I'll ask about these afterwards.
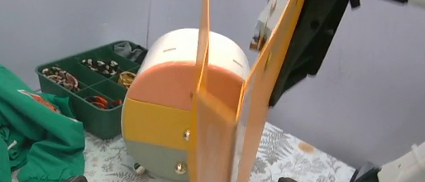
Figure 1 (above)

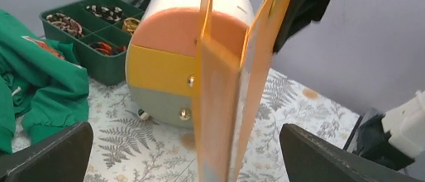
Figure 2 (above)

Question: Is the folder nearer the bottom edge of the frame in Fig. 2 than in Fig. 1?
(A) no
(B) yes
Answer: A

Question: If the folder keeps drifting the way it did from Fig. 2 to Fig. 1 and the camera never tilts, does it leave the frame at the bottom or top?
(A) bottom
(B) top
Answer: A

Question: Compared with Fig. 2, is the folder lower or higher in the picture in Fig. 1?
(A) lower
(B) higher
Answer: A

